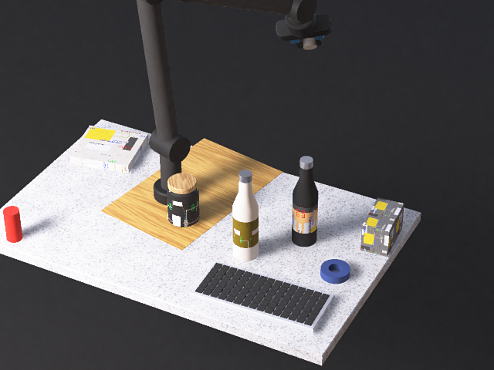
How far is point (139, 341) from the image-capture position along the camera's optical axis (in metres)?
3.766

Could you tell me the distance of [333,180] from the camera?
4421mm

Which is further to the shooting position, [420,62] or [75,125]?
[420,62]

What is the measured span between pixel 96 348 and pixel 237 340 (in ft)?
1.328

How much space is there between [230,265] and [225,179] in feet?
1.187

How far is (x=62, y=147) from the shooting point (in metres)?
4.589

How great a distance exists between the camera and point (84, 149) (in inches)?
133.31

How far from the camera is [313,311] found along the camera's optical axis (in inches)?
113.29

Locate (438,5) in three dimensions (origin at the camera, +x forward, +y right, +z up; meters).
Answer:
(5.453, 0.803, 0.751)

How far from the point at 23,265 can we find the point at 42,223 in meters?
0.918

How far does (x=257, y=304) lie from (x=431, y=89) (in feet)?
7.251

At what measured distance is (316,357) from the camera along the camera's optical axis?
2792mm

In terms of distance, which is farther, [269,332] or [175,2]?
[175,2]

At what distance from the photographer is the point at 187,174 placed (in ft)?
10.281

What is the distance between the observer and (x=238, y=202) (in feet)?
9.728

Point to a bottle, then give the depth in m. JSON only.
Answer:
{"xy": [305, 206], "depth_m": 3.021}

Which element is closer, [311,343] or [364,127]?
[311,343]

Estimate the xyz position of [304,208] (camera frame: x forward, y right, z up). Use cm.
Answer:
(302.5, 13.3, -5.5)
